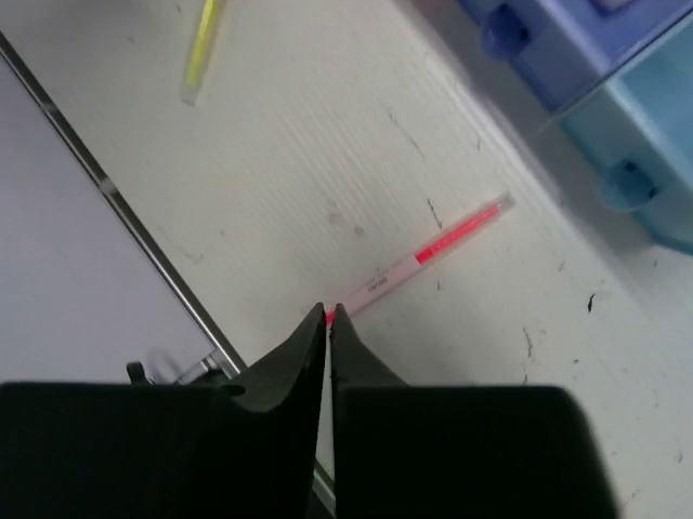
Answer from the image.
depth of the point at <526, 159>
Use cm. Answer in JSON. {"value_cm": 19.7}
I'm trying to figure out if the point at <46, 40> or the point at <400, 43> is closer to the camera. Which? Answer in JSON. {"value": "point at <400, 43>"}
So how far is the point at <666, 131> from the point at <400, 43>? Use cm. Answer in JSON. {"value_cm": 12.4}
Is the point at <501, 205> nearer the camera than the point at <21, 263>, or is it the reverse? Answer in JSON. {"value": "point at <501, 205>"}
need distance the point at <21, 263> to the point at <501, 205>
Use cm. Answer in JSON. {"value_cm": 31.0}
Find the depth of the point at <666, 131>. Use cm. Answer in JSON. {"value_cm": 17.9}
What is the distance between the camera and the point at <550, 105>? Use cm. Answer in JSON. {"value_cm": 18.3}
